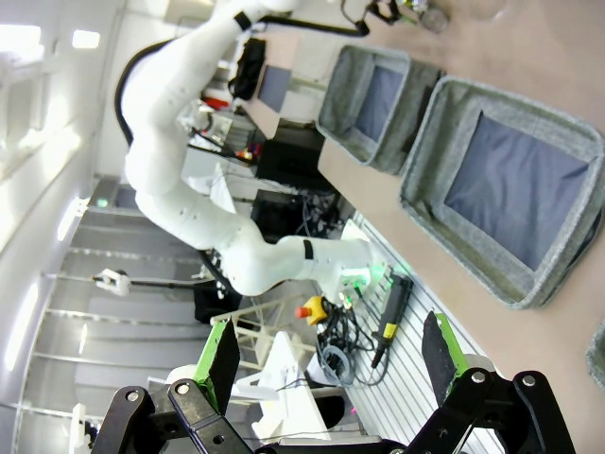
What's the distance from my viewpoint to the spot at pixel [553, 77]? Its depth is about 34.3 centimeters.
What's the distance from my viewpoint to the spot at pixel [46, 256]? Its depth is about 319.1 centimeters.
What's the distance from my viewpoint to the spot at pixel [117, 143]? Its depth is about 509.0 centimeters.
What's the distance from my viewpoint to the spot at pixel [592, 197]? Its depth is about 25.4 centimeters.
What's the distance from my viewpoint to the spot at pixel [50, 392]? Its depth is about 259.9 centimeters.
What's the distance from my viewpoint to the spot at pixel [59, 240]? Its depth is about 362.1 centimeters.
